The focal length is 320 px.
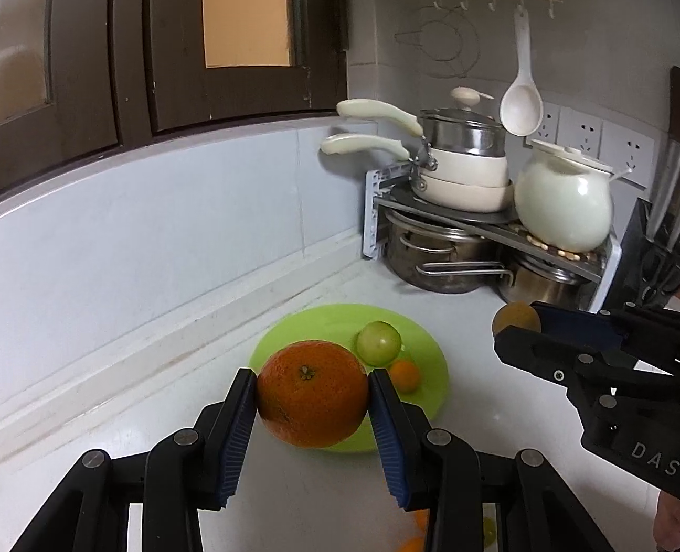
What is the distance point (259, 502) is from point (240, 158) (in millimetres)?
362

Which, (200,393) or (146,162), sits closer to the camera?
(146,162)

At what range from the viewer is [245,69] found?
36.9 cm

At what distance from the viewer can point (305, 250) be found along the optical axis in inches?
19.46

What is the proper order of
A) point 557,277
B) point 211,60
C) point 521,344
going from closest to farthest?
point 521,344
point 211,60
point 557,277

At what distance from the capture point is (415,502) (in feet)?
0.199

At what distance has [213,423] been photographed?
7.9 centimetres

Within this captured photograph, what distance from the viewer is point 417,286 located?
511mm

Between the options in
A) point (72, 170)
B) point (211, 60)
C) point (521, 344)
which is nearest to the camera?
point (521, 344)

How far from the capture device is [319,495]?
8.97 inches

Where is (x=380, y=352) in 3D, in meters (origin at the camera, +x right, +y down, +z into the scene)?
(0.044, 0.081, 0.337)

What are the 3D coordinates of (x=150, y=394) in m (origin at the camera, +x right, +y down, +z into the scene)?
(-0.217, 0.136, 0.306)

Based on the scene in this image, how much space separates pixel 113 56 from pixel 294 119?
11.17 inches

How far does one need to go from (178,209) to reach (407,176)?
0.413m

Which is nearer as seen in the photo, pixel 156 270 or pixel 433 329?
pixel 156 270

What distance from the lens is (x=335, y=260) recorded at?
1.755 ft

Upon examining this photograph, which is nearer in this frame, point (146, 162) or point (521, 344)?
point (521, 344)

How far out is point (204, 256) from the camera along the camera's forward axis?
362 millimetres

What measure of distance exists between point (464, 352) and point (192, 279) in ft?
1.149

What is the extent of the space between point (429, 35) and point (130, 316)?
2.019 feet

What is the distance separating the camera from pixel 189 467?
0.062 metres

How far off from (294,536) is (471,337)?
12.91 inches

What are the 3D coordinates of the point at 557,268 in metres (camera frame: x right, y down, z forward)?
(0.316, -0.015, 0.390)
